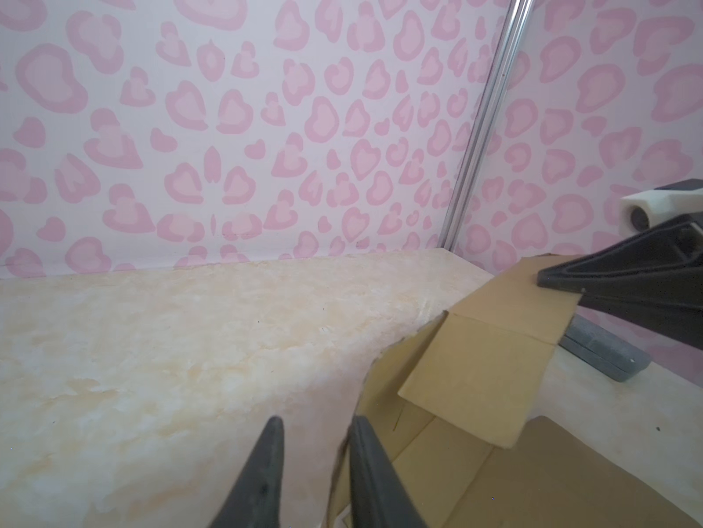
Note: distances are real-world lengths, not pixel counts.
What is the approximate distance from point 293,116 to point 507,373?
50.9 centimetres

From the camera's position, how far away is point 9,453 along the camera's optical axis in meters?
0.190

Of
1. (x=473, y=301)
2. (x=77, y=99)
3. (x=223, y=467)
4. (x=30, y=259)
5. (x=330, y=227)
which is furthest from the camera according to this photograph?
(x=330, y=227)

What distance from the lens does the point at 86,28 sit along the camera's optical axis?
335mm

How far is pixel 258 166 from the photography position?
512 mm

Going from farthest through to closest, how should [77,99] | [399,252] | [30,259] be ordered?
[399,252] → [30,259] → [77,99]

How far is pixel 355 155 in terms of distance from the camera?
608 mm

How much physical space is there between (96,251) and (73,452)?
331 millimetres

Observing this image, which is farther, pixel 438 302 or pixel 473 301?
pixel 438 302

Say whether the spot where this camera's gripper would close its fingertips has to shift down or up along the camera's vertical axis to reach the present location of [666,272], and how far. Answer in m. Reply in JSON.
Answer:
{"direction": "up", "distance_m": 0.047}

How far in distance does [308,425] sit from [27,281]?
42.9 cm

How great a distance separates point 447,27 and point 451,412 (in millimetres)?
707

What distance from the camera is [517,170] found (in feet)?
2.315

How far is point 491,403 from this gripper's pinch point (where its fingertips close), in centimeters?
7.1

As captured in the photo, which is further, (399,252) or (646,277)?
(399,252)

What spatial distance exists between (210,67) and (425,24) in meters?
0.412

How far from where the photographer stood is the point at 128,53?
0.365m

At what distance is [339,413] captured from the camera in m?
0.290

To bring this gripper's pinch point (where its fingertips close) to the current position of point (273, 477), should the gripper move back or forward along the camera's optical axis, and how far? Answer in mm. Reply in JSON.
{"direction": "back", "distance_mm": 24}

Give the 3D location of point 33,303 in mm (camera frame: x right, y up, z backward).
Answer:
(-399, -47, -323)

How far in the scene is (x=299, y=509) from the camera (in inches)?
8.32

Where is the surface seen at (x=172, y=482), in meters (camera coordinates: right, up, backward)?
(-0.133, -0.152, -0.204)

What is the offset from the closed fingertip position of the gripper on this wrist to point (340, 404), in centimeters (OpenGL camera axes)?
(-0.1, -8.2, -20.7)

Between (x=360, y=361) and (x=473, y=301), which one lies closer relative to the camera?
(x=473, y=301)

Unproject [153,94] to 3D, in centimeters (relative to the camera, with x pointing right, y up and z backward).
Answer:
(-28.8, 22.9, -39.6)

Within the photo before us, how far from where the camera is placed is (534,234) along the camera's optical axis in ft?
2.261

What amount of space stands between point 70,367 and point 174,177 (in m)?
0.294
